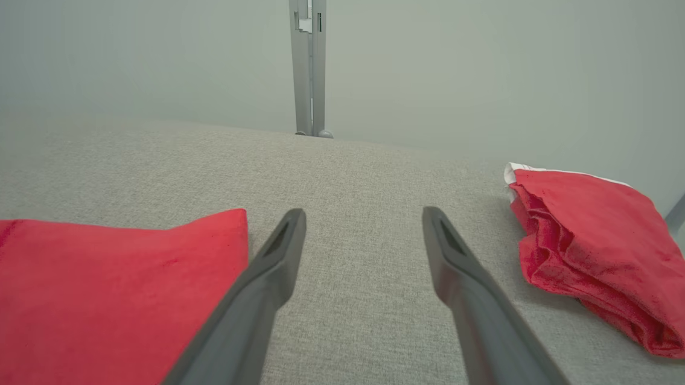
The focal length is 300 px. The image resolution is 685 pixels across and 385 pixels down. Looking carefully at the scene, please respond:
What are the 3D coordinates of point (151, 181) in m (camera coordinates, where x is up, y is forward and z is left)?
(0.011, 0.307, 0.196)

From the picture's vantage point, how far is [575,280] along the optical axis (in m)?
0.194

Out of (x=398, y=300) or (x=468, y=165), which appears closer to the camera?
(x=398, y=300)

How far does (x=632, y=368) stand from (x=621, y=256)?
0.077 metres

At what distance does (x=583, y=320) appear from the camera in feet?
0.679

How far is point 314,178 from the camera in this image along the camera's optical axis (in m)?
0.327

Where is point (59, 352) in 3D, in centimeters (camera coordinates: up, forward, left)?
(-9.1, 16.5, 16.2)

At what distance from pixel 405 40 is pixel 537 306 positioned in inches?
21.22

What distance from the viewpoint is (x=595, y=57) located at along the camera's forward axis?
547 millimetres

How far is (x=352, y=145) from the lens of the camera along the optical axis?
405 millimetres

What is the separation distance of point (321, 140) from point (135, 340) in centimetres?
29.6

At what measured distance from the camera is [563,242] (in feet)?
0.647

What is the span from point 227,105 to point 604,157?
917 mm

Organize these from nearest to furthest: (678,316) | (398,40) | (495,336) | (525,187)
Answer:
1. (495,336)
2. (678,316)
3. (525,187)
4. (398,40)

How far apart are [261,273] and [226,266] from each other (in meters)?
0.152

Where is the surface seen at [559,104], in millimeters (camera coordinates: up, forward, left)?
(191, 616, -468)

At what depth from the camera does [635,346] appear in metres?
0.194

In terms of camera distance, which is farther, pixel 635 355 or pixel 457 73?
pixel 457 73

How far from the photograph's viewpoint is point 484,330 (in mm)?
65

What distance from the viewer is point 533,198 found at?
24.9 centimetres

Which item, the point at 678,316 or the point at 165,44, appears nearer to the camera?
the point at 678,316

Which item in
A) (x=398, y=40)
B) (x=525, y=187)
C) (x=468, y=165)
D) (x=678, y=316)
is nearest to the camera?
(x=678, y=316)

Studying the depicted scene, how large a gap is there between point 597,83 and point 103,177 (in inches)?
33.34
